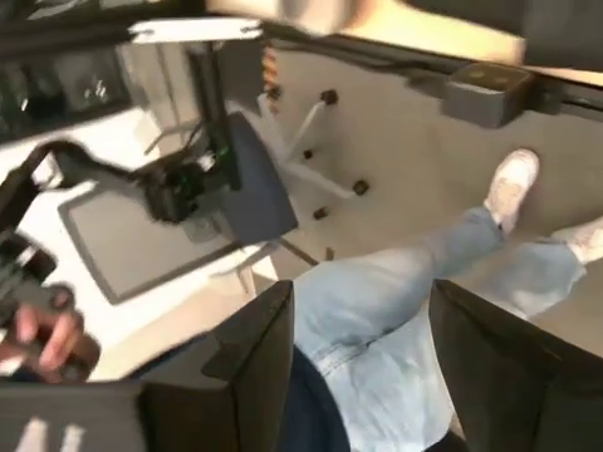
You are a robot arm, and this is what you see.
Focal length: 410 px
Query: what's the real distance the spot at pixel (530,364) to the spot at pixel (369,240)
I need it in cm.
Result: about 187.6 cm
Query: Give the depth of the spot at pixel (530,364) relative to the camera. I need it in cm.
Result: about 6.2 cm
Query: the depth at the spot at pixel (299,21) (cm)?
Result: about 39.8 cm
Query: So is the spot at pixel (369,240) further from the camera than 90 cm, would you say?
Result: yep
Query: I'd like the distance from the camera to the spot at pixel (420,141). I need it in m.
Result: about 1.408 m
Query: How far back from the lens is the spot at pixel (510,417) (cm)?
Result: about 6.7 cm
